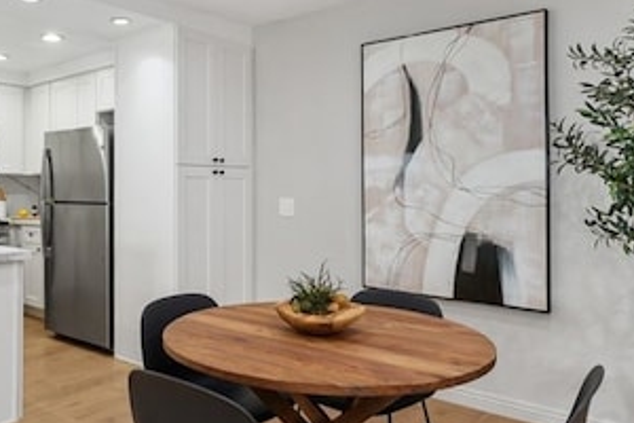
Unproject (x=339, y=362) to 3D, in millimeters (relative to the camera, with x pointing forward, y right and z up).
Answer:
(1710, 45, -415)

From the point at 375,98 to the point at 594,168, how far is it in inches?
53.0

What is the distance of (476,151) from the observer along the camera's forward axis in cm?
342

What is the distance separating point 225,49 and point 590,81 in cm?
228

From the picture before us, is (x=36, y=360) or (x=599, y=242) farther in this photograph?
(x=36, y=360)

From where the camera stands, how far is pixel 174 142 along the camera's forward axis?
379 cm

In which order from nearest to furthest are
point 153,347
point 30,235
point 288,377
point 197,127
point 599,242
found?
point 288,377 < point 153,347 < point 599,242 < point 197,127 < point 30,235

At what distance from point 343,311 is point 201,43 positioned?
8.53 ft

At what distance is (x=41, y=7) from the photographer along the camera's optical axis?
10.4ft

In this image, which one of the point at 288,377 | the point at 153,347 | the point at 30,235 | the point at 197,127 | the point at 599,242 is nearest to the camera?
the point at 288,377

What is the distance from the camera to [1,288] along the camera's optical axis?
8.35ft

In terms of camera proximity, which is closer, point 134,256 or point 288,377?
point 288,377

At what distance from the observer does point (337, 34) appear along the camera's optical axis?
3986 millimetres

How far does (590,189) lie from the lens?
10.4ft

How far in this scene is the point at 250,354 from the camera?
5.75 feet

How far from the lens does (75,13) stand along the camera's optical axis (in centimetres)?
334

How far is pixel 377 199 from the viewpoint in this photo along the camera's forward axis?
12.4 ft

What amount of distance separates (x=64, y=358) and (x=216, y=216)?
4.95 ft

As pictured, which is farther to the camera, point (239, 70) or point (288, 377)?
point (239, 70)

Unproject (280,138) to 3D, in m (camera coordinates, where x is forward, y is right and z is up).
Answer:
(4.28, -0.29, 0.53)

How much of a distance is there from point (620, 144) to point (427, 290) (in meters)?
1.31

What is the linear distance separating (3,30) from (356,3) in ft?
8.36

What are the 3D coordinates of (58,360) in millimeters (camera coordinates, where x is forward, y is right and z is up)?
(4025, -1856, -1065)
